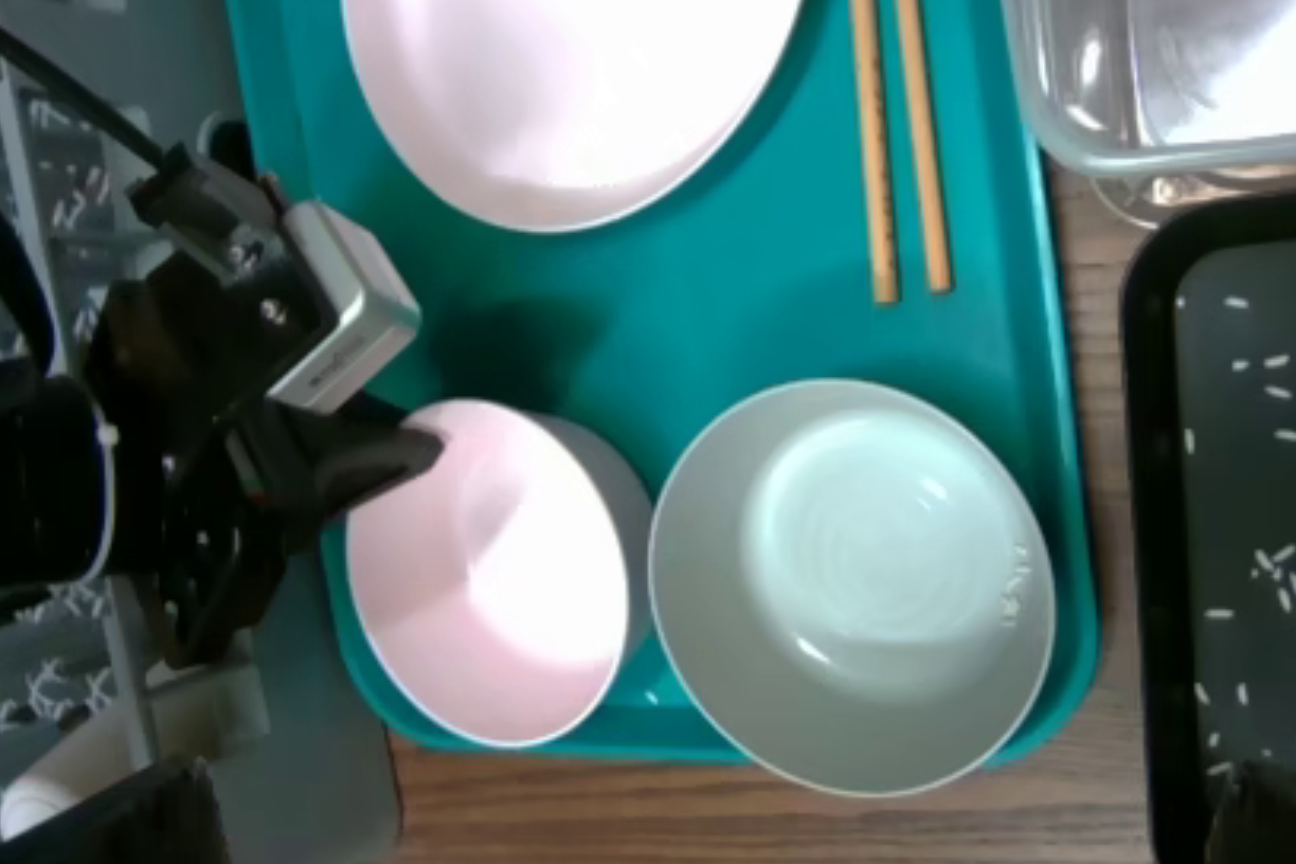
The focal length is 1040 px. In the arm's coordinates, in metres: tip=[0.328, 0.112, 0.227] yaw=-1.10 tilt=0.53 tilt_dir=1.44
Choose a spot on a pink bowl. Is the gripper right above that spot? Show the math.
Pink bowl: pixel (500, 547)
Going straight down, the gripper lands at: (1057, 464)
Error right in the image ≈ -0.201 m
Error up in the image ≈ -0.048 m
Image right, in the arm's axes = (cos(yaw), sin(yaw)) = (cos(-1.10), sin(-1.10)) = (0.454, -0.891)
Image up, in the arm's axes = (-sin(yaw), cos(yaw)) = (0.891, 0.454)
Move = error right · image right + error up · image up = -0.201 · (0.454, -0.891) + (-0.048) · (0.891, 0.454) = (-0.134, 0.157) m
New position = tip + move = (0.328, 0.112) + (-0.134, 0.157) = (0.194, 0.269) m
Length of the move = √((-0.134)² + 0.157²) = 0.206 m
Lined up (within 0.02 m)? 0.206 ≥ 0.02, so no
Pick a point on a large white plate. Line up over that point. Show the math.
Large white plate: pixel (570, 1)
Going straight down, the gripper lands at: (1057, 464)
Error right in the image ≈ -0.172 m
Error up in the image ≈ 0.148 m
Image right, in the arm's axes = (cos(yaw), sin(yaw)) = (cos(-1.10), sin(-1.10)) = (0.454, -0.891)
Image up, in the arm's axes = (-sin(yaw), cos(yaw)) = (0.891, 0.454)
Move = error right · image right + error up · image up = -0.172 · (0.454, -0.891) + 0.148 · (0.891, 0.454) = (0.054, 0.220) m
New position = tip + move = (0.328, 0.112) + (0.054, 0.220) = (0.382, 0.332) m
Length of the move = √(0.054² + 0.220²) = 0.227 m
Lined up to begin with (within 0.02 m)? 0.227 ≥ 0.02, so no
